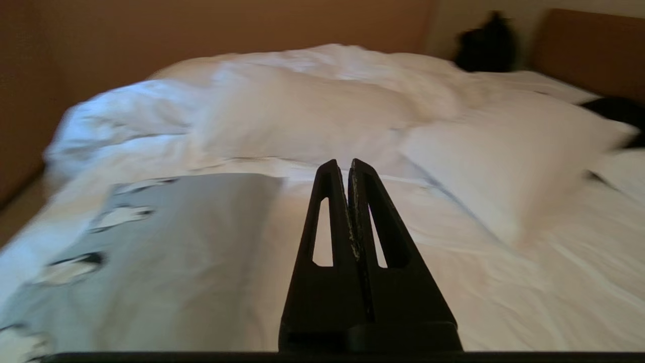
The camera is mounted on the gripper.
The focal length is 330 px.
Check whether the distance from the camera to point <101, 84> exceeds 100 centimetres. Yes or no?
=> Yes
Distance of point <575, 245> from the lens, in centimeters? A rough figure will do.
=> 75
Give me the range from the camera to point <163, 270>. Give it in centimeters. A rough figure will do.
=> 43
What depth would a depth sensor at the camera report for point <569, 153>, in centimeters? A rough figure will do.
=> 89
Can you tell how far point <542, 124> is from the camera, in centimeters? A rough figure will do.
=> 92
What distance is point <231, 13> from the camera at, in centimeters? A rough figure will do.
=> 208
What's the depth to point <617, 318>, in centimeters? A rough figure will do.
=> 60
